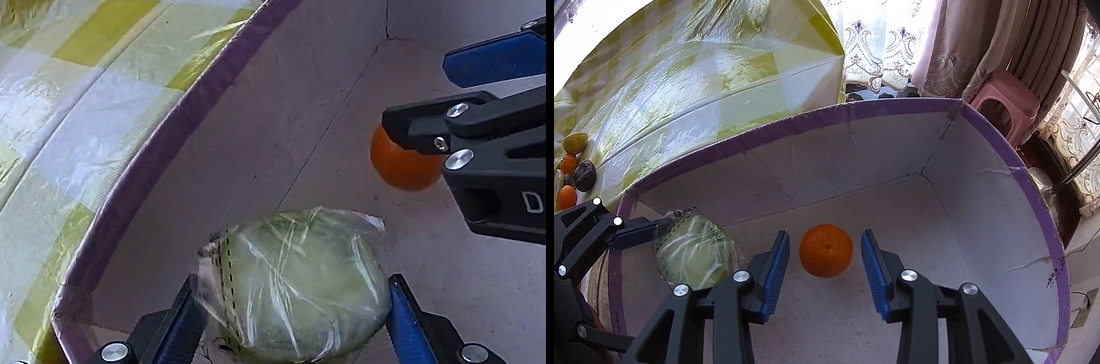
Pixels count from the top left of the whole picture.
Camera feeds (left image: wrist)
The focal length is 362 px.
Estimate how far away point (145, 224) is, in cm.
12.2
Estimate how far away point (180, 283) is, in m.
0.155
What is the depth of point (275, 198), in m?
0.217
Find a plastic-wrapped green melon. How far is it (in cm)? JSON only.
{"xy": [299, 291], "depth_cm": 10.7}
